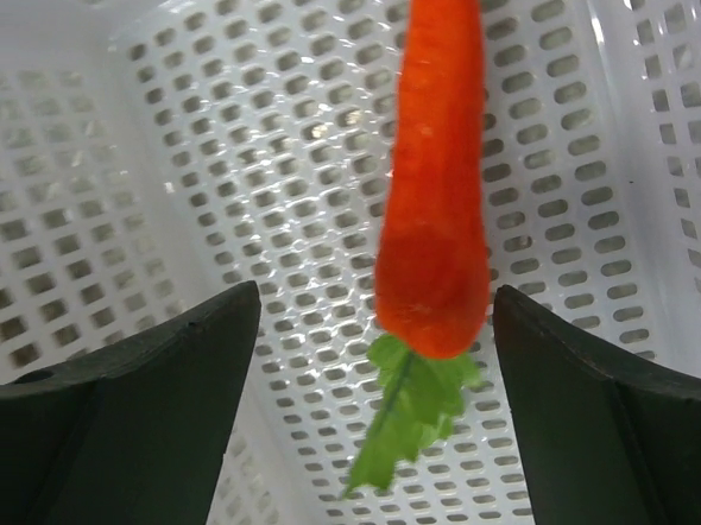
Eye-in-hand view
Quick check: fingertips to the carrot seen at (433, 194), along the approach axis, how far, in cm? Tell me briefly.
Answer:
About 2.2cm, forward only.
How far must the arm move sideways so the gripper is aligned with the carrot seen at (433, 194), in cm? Tell me briefly.
Answer:
Approximately 1.9cm right.
